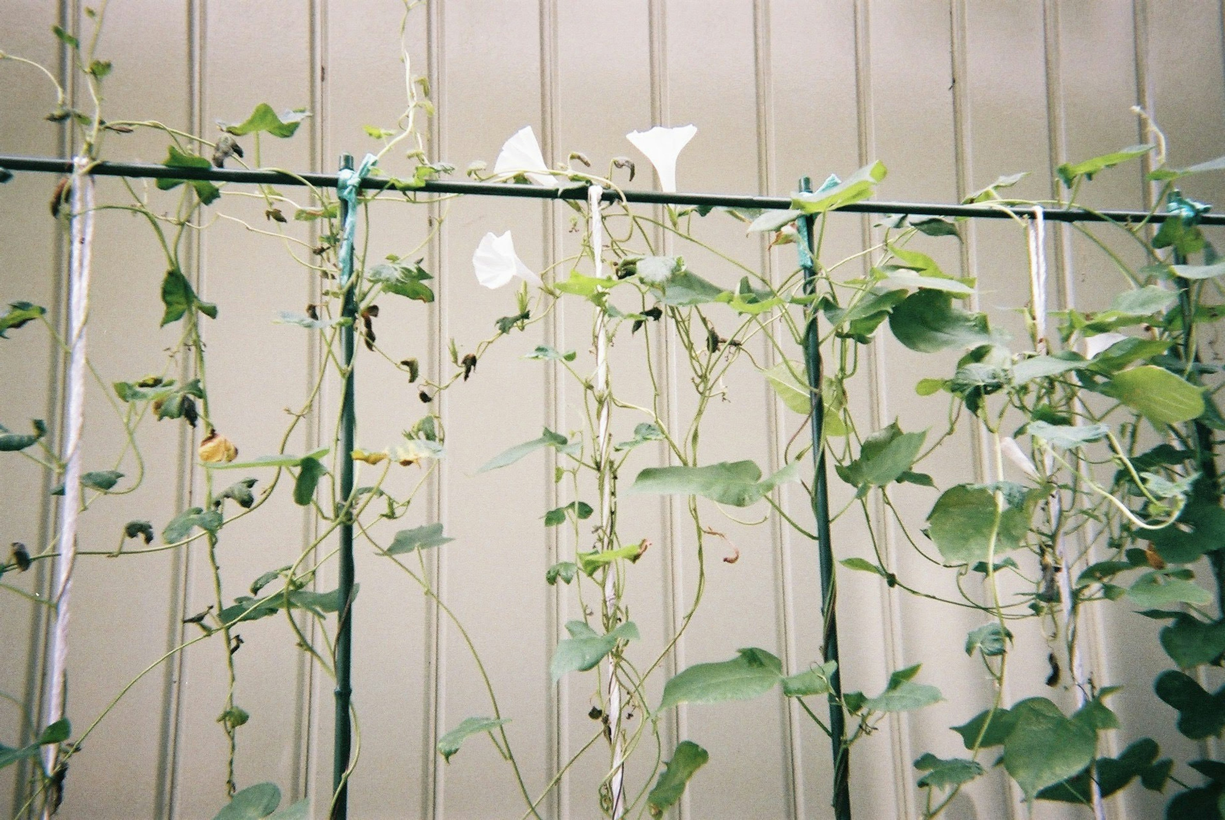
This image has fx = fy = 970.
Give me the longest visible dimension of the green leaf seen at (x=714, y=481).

121 mm

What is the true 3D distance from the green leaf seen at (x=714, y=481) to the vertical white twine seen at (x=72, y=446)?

492 mm

